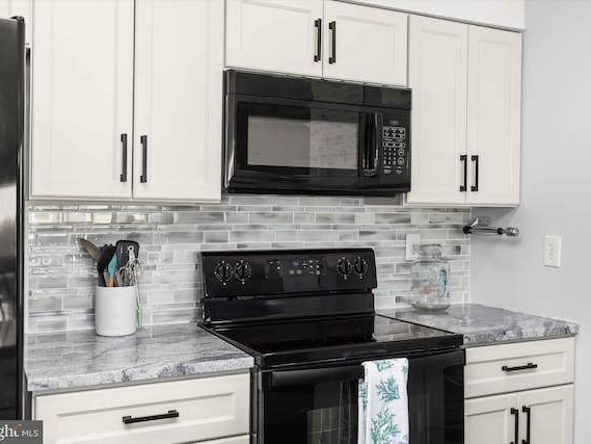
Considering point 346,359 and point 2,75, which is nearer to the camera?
point 2,75

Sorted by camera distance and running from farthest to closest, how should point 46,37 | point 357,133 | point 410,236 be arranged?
1. point 410,236
2. point 357,133
3. point 46,37

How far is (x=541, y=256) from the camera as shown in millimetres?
2603

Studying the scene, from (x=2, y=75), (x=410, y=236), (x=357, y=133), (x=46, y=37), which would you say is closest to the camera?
(x=2, y=75)

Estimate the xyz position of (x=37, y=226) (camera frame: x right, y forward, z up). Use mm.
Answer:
(-879, 2222, -14)

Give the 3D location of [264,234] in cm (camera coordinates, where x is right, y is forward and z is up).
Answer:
(-12, 256, -5)

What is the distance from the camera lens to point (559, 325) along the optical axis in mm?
2410

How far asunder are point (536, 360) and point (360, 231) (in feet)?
2.81

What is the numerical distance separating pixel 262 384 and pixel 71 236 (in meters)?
0.90

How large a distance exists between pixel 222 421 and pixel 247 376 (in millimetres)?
142

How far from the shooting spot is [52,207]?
7.32ft

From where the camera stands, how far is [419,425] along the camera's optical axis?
2.08 m

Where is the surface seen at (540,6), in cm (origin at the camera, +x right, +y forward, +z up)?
(99, 260, 87)

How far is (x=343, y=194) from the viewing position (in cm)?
235

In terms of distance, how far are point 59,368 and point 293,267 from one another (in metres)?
1.00

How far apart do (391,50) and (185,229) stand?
103 centimetres

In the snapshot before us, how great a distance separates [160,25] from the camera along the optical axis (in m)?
2.08

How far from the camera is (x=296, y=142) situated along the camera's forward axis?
224 cm

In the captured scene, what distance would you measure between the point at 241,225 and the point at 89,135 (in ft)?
2.41

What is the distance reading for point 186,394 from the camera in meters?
1.81

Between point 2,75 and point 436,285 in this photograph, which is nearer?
point 2,75

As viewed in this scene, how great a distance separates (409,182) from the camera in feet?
7.99

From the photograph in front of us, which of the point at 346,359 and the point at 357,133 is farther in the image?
the point at 357,133
